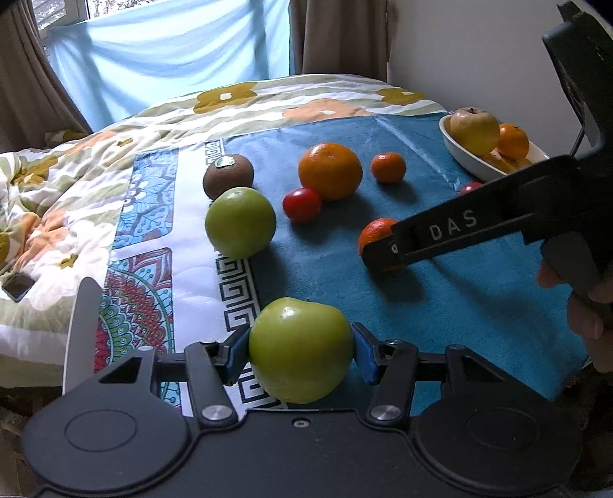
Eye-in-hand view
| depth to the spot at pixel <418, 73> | 1.091 metres |
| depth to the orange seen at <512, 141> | 0.297 metres |
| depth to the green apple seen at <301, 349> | 0.113 metres |
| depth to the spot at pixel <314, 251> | 0.226 metres |
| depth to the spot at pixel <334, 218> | 0.249 metres |
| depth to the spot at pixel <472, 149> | 0.304 metres |
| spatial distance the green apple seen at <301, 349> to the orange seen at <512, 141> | 0.413 metres |
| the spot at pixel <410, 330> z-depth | 0.179 metres |
